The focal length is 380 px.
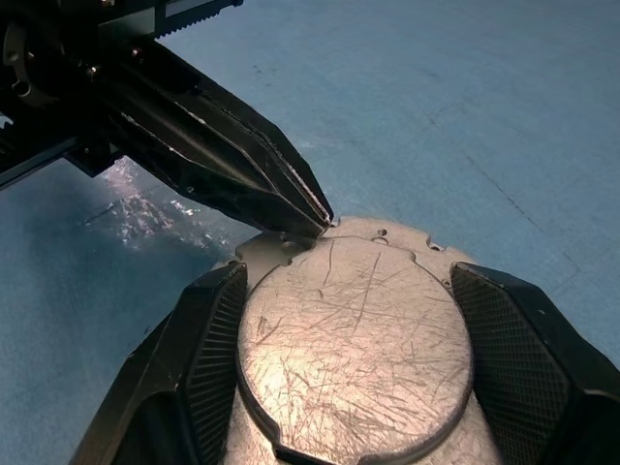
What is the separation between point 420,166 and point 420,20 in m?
0.195

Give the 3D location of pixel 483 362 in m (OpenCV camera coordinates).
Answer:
(0.039, 0.028, 0.082)

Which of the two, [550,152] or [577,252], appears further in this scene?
[550,152]

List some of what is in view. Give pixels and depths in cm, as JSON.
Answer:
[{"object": "lid", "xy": [355, 359], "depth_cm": 8.1}]

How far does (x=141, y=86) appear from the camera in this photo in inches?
3.81

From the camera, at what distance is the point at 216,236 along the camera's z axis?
0.170 metres

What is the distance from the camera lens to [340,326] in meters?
0.086

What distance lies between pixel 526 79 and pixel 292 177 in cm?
24.6

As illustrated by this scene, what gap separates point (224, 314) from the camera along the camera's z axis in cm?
7.9

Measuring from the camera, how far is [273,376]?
0.258ft

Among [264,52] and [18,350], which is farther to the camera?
[264,52]

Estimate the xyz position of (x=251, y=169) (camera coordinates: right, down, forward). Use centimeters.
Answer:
(-1.4, -1.6, 9.5)

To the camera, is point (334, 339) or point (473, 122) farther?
point (473, 122)

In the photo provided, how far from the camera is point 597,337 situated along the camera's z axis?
5.61 inches

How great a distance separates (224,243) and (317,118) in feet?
0.339

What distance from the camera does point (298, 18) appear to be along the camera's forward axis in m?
0.320

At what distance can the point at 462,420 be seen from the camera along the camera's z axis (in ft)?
0.250
